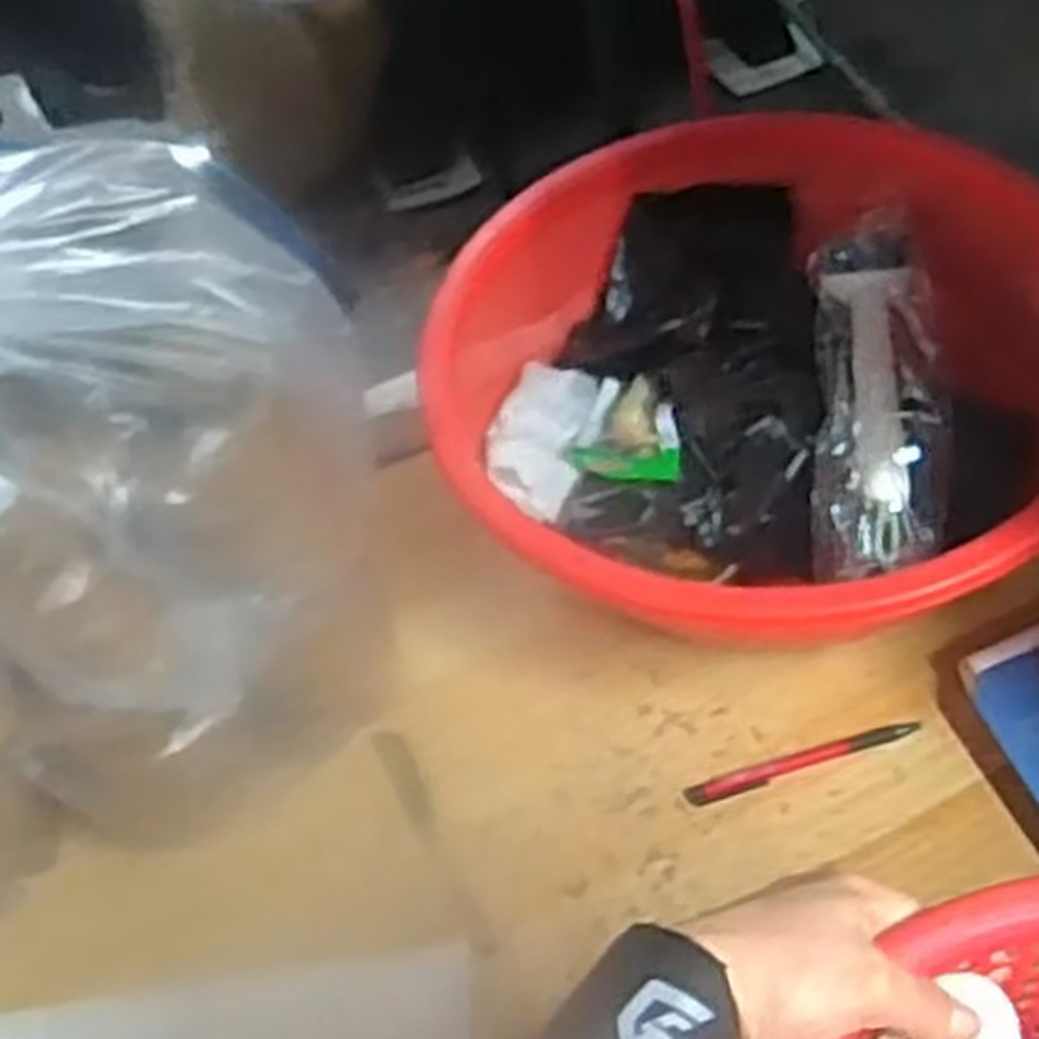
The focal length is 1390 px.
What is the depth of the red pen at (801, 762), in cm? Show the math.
Edge pixels: (686, 800), (919, 722)
True size across the line of sight ~ 14.0 cm
Size in pixels = sqrt((919 - 686)**2 + (800 - 722)**2) = 246 px
Distance = focal length * true size / size in pixels = 1390 * 14.0 / 246 = 79.1 cm
